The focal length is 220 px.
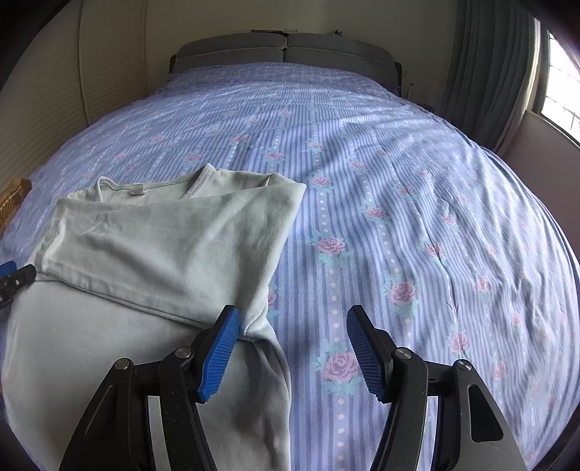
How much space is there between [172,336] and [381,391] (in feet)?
0.396

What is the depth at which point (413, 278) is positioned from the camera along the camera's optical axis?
15.5 cm

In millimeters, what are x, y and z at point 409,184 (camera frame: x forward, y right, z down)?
(244, 144, -81)

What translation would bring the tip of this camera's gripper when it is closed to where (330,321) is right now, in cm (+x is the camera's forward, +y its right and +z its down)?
(0.6, 2.3, 0.9)

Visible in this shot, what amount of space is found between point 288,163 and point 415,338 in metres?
0.212

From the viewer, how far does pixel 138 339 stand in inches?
4.45

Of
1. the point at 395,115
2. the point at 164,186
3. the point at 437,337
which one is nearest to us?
the point at 437,337

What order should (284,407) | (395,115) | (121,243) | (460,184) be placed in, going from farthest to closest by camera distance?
(395,115)
(460,184)
(121,243)
(284,407)

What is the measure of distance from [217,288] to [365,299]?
3.88 inches

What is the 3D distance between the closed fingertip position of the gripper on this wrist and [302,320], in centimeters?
1.0

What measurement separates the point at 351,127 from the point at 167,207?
1.053 ft

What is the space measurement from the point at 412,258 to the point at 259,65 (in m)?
1.436

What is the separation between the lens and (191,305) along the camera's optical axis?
130mm

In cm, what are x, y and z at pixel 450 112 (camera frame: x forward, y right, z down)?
(140.1, 146.5, -128.4)

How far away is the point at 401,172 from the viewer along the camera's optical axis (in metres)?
0.263

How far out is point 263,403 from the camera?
3.87 inches

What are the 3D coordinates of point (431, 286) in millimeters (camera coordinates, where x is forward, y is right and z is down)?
(152, 110, 30)

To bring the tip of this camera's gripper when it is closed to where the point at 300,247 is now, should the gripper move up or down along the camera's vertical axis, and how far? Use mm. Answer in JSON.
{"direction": "up", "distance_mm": 38}

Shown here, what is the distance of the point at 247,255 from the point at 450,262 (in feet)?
0.584

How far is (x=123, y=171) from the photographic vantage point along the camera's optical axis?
0.230m

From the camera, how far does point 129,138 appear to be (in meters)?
0.287

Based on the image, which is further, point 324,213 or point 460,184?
point 460,184

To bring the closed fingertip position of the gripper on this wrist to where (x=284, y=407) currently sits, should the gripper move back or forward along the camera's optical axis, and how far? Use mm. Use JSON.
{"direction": "back", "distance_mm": 30}

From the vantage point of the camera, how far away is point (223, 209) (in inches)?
7.04

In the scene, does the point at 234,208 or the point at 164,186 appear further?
the point at 164,186

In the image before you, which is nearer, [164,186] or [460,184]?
[164,186]

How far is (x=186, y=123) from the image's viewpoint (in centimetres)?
32.0
